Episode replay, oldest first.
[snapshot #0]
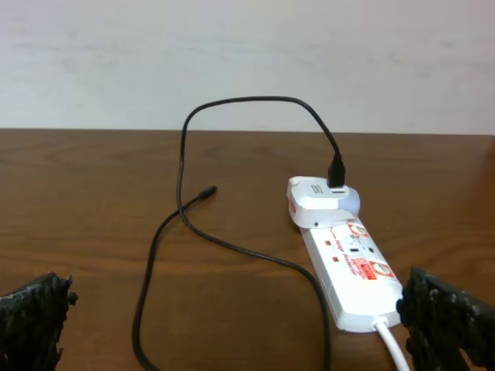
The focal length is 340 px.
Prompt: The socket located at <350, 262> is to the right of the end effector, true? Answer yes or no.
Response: yes

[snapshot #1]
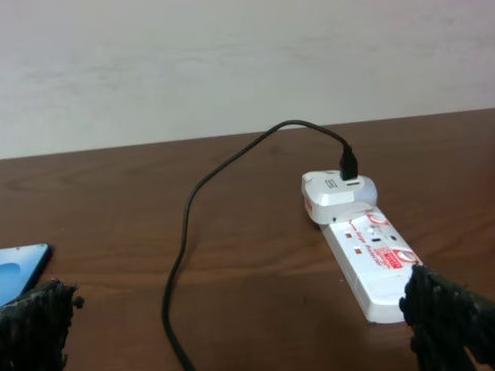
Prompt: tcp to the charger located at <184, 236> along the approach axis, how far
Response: approximately 23.1 cm

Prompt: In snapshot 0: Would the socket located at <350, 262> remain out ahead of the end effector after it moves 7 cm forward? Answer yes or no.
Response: yes

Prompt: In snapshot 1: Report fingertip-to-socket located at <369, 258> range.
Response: approximately 23.4 cm

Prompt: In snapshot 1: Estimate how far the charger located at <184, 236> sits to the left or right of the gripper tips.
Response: left by 4.8 cm

